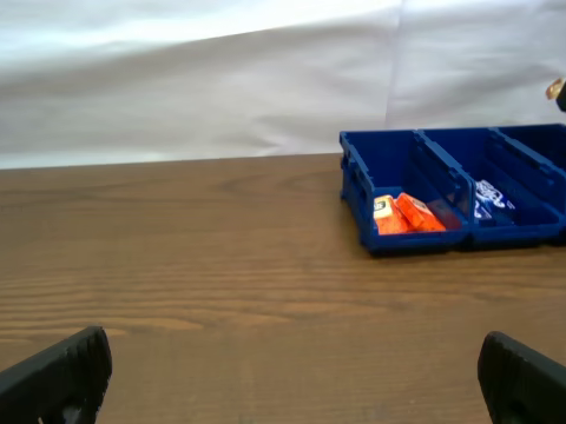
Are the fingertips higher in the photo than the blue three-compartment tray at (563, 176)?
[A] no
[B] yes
A
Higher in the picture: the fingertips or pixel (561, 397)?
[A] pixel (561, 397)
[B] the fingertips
B
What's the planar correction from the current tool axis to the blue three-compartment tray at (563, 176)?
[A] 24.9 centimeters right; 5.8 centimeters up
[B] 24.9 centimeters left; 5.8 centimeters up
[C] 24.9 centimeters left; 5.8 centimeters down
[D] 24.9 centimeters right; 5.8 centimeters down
D
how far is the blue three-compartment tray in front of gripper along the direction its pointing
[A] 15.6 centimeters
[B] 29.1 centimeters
B
